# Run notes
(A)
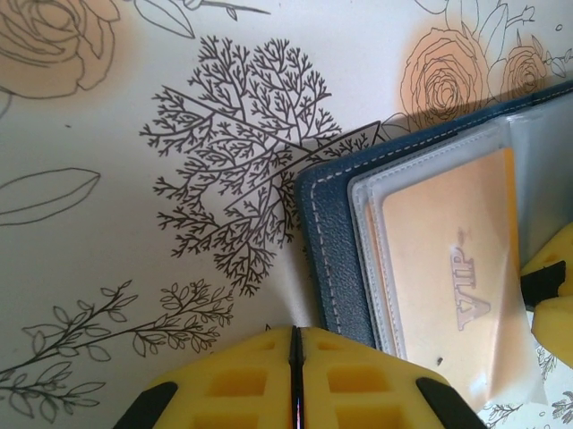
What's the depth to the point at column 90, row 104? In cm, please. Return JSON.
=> {"answer_cm": 6.5}
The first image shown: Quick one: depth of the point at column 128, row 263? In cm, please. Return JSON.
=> {"answer_cm": 7.3}
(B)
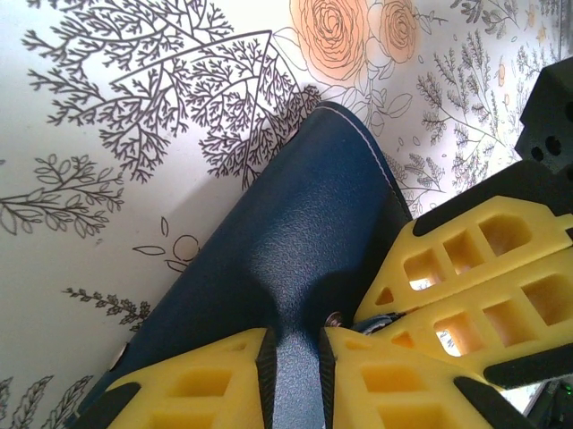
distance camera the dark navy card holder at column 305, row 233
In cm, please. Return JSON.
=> {"answer_cm": 10.3}
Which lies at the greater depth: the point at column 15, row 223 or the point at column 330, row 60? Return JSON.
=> {"answer": "point at column 330, row 60"}
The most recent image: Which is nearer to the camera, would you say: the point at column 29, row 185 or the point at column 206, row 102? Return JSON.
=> {"answer": "point at column 29, row 185"}
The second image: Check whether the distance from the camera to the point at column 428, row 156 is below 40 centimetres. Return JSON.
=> {"answer": true}
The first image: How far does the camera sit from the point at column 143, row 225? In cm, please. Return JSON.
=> {"answer_cm": 7.3}
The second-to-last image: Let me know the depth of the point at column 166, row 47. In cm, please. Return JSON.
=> {"answer_cm": 7.0}
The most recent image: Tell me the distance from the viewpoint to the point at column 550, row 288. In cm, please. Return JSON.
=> {"answer_cm": 8.7}
